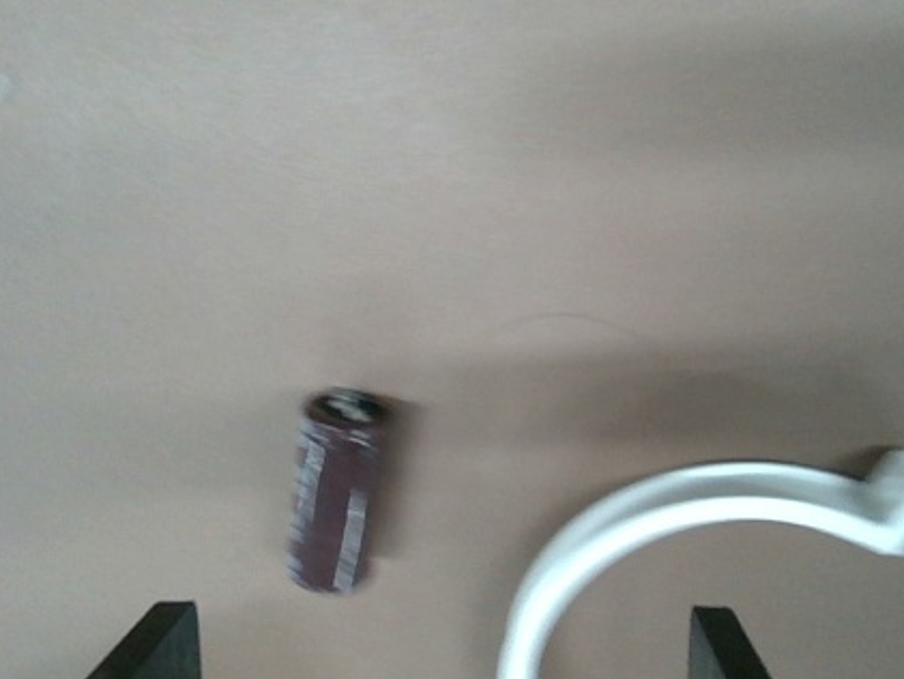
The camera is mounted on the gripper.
How much is the width of the brown capacitor at (344, 432) (metres)? Answer in JSON. -> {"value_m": 0.025}
What's the physical length of the brown capacitor at (344, 432) (metres)? Answer in JSON. -> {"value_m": 0.066}
Work out how far the white curved clip at (887, 510) is from the camera's viewpoint. Use metres. Answer in JSON. -> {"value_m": 0.251}
